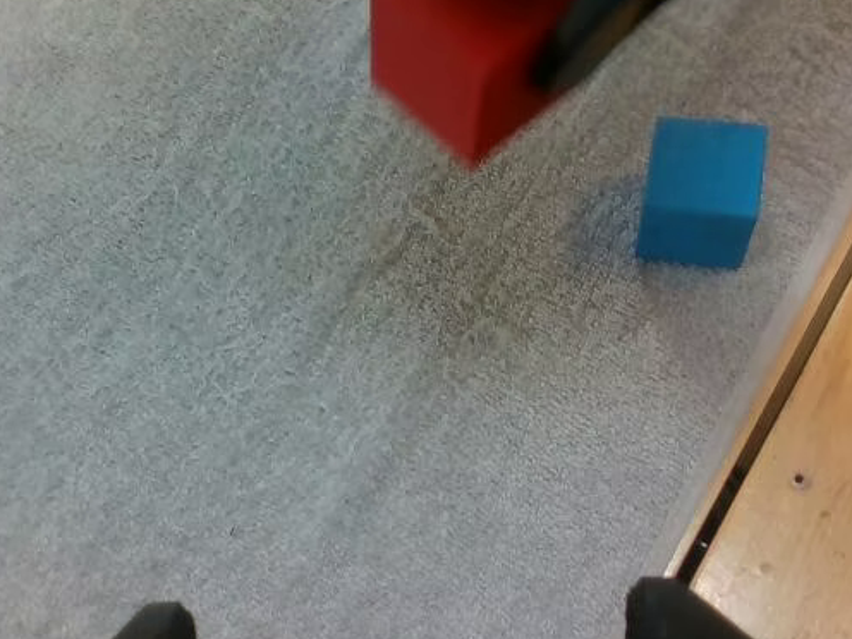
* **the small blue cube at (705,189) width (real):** 1.6 in.
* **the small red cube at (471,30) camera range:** 9.3 in.
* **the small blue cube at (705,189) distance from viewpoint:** 14.9 in.
